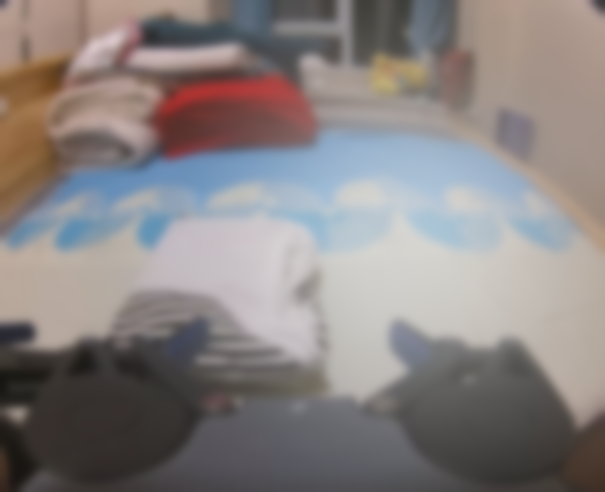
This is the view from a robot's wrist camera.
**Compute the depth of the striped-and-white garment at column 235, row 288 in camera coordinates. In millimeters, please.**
344

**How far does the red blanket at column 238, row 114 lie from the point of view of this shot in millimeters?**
865

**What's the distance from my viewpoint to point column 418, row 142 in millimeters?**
1065

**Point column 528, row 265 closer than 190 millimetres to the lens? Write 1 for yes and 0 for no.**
0

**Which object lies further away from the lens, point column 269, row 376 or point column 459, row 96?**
point column 459, row 96

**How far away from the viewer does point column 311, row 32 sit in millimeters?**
1720

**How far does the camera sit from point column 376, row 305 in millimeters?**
398

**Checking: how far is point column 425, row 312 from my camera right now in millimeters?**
382

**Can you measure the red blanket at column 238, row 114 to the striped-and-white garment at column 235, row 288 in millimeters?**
745

